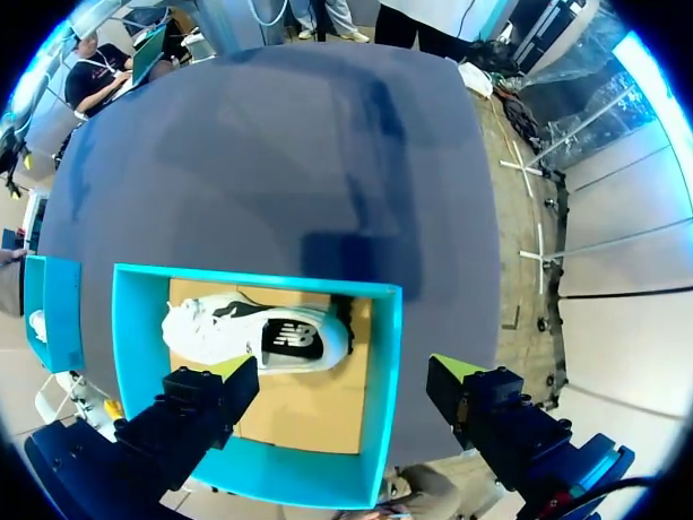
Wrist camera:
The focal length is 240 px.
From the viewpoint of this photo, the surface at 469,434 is 60 mm away.
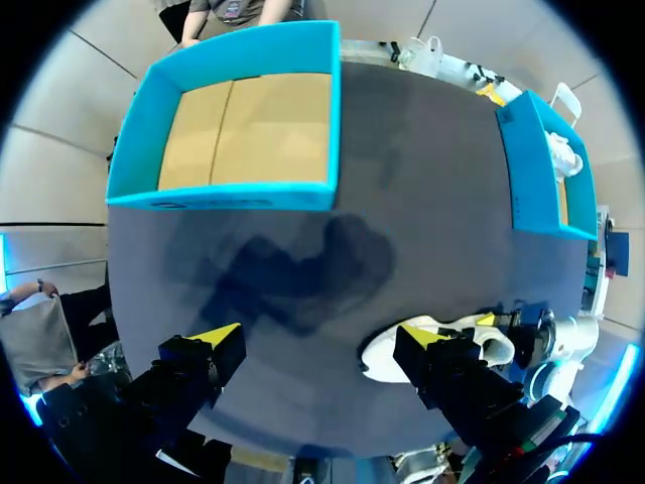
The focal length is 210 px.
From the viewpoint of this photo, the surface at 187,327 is 357 mm away.
